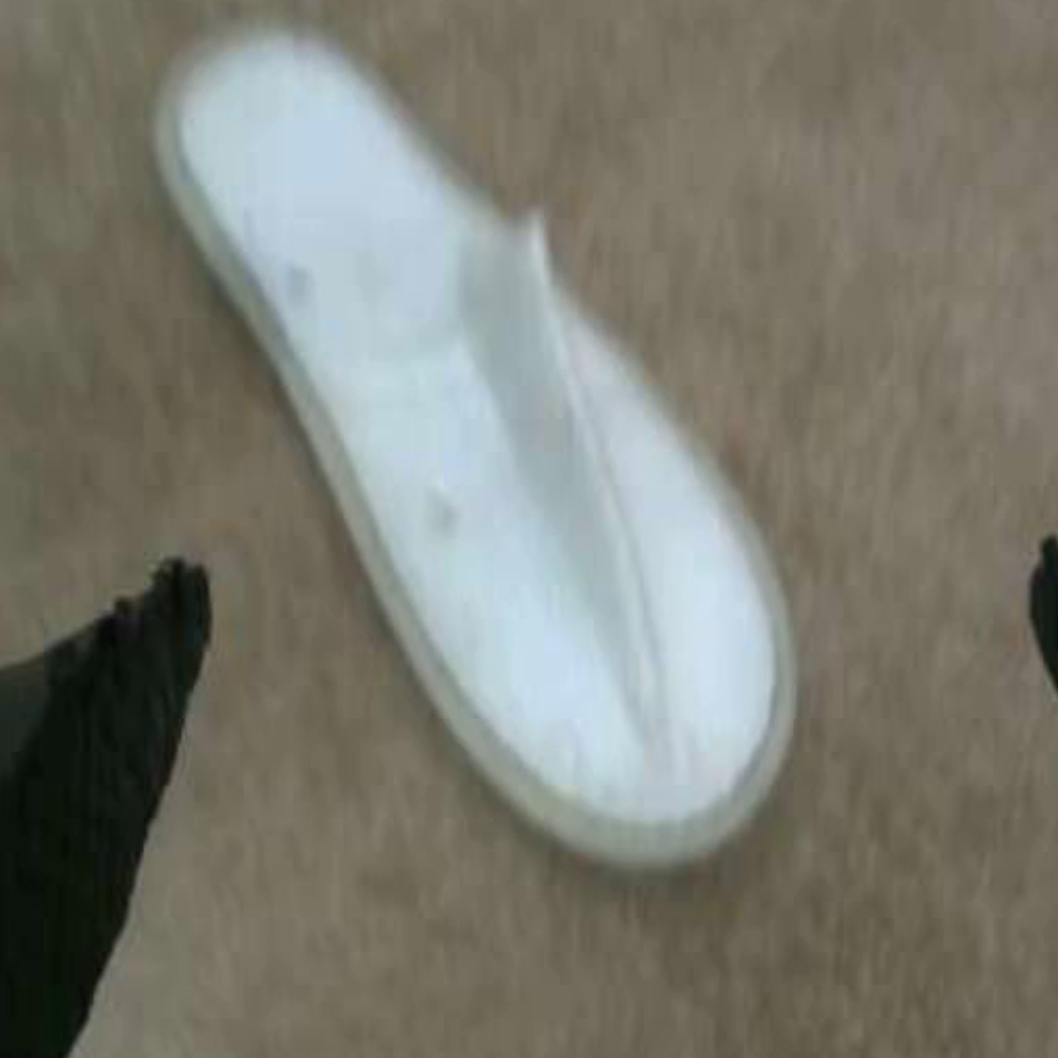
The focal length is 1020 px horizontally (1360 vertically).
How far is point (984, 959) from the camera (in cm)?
29.6
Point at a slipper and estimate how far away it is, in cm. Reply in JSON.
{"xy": [561, 552], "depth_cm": 29.4}
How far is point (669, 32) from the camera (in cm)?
42.6
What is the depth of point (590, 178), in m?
0.386
